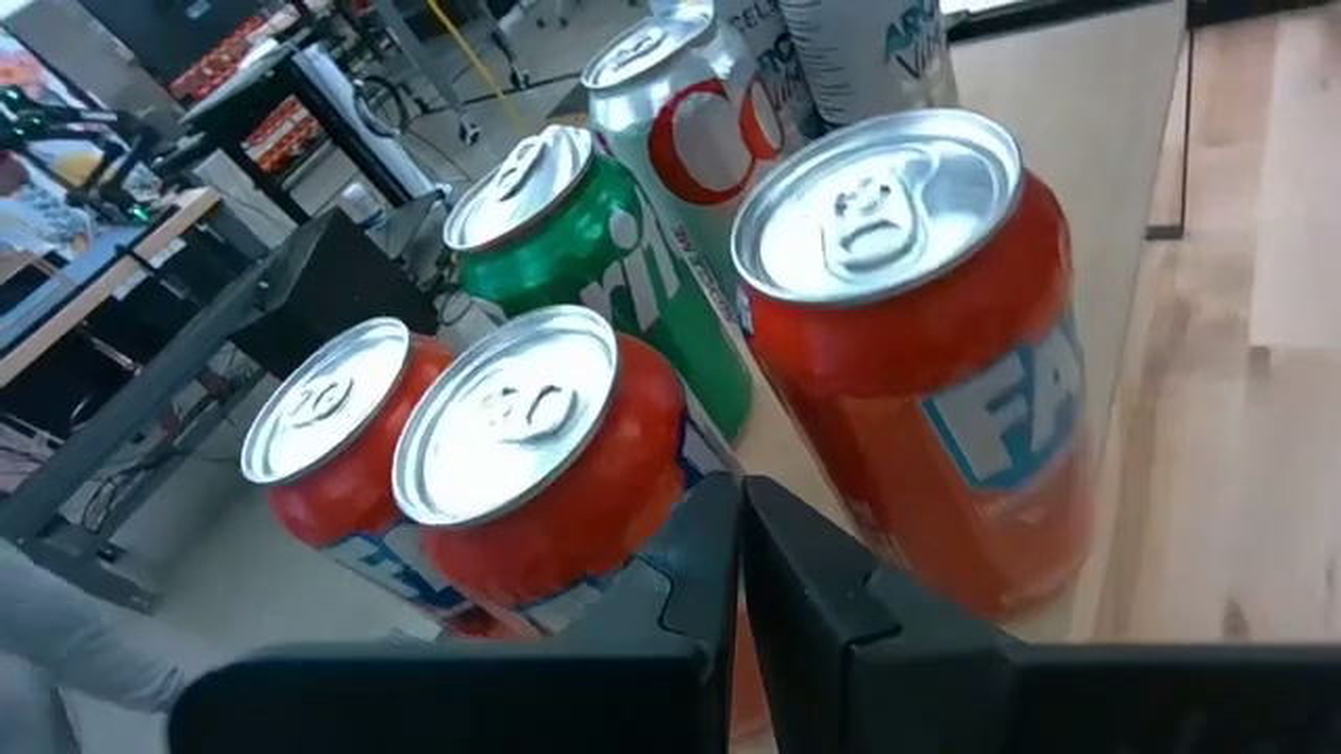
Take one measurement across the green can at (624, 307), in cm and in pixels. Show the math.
True size ~ 12.6 cm
Opposite edges: (491, 174), (743, 426)
Size in the image = sqrt((743 - 491)**2 + (426 - 174)**2) = 356 px
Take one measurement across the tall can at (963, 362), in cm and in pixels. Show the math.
True size ~ 5.5 cm
Opposite edges: (784, 397), (1078, 341)
Size in the image = sqrt((1078 - 784)**2 + (397 - 341)**2) = 299 px
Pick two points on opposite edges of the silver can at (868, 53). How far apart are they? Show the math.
True size ~ 5.6 cm
Opposite edges: (802, 65), (945, 40)
Size in the image = sqrt((945 - 802)**2 + (65 - 40)**2) = 145 px
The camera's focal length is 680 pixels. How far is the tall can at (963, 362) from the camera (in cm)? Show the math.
Distance from the camera = focal length * true size / size in the image = 680 * 5.5 / 299 = 12.5 cm
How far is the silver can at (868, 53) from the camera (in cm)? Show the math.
Distance from the camera = focal length * true size / size in the image = 680 * 5.6 / 145 = 26.3 cm
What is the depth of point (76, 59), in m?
3.078
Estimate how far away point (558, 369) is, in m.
0.137
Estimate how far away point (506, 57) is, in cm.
414.0
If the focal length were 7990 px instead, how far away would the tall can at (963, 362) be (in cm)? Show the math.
Distance from the camera = focal length * true size / size in the image = 7990 * 5.5 / 299 = 147.0 cm
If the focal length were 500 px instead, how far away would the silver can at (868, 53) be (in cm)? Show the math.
Distance from the camera = focal length * true size / size in the image = 500 * 5.6 / 145 = 19.3 cm
